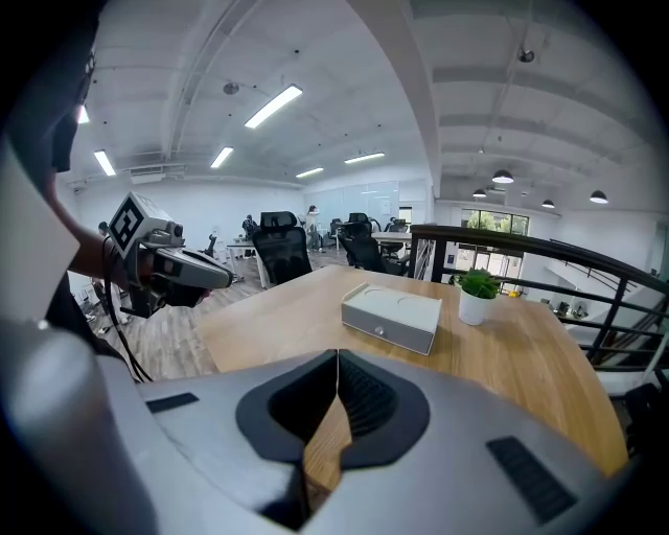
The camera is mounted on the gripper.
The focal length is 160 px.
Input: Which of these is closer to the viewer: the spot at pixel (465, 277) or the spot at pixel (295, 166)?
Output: the spot at pixel (465, 277)
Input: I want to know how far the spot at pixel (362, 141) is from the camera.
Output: 13.2 ft
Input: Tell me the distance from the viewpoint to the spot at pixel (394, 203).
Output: 16.0 ft
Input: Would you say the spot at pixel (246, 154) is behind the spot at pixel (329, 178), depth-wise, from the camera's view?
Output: no
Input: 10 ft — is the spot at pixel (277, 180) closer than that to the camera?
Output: no
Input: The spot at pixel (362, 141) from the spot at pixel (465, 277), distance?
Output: 17.9 ft
